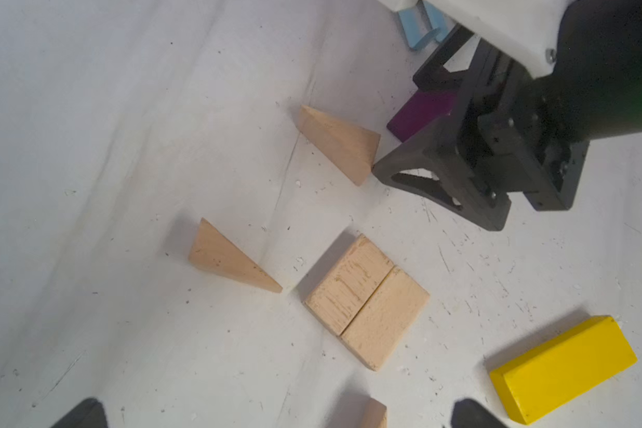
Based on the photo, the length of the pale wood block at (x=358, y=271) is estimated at 59mm.
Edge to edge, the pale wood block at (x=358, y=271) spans 30mm.
